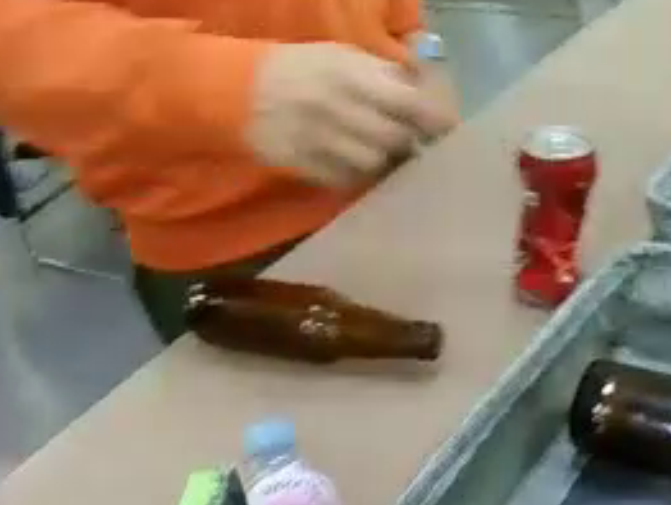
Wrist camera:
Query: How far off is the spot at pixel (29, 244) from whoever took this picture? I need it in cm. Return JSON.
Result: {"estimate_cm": 288.4}
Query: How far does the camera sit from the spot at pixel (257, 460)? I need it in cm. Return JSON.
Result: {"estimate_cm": 53.4}
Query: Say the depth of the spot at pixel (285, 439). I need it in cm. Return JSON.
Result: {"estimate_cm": 53.9}
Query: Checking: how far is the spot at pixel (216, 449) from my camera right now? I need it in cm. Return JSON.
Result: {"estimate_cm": 60.3}
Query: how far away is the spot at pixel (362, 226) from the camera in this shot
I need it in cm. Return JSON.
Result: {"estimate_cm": 80.8}
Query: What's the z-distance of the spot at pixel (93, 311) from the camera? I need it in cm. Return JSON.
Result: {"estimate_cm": 249.1}
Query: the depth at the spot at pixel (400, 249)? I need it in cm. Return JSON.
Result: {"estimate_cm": 76.7}
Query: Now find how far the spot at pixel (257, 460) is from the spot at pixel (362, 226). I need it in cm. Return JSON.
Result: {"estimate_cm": 31.7}
